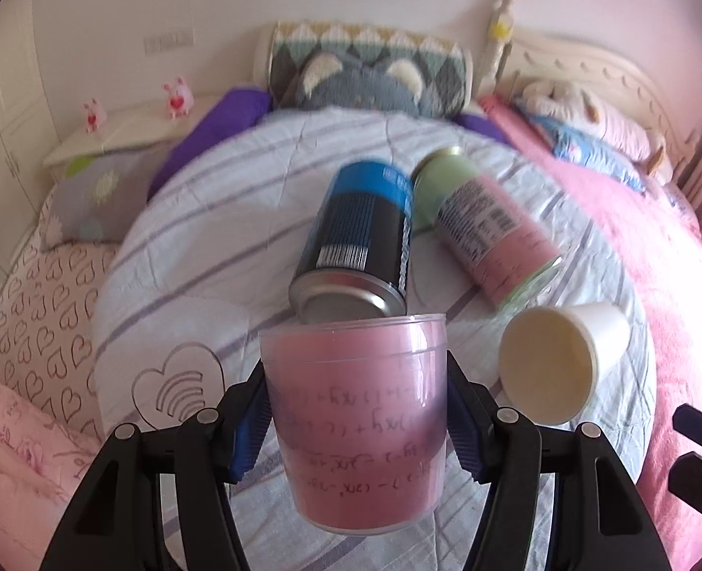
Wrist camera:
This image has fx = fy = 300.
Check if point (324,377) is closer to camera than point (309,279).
Yes.
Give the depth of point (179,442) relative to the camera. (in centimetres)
6.2 centimetres.
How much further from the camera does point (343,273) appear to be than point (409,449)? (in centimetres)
6.4 centimetres.
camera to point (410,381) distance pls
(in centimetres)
7.8 centimetres.
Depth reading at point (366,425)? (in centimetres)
7.4 centimetres.
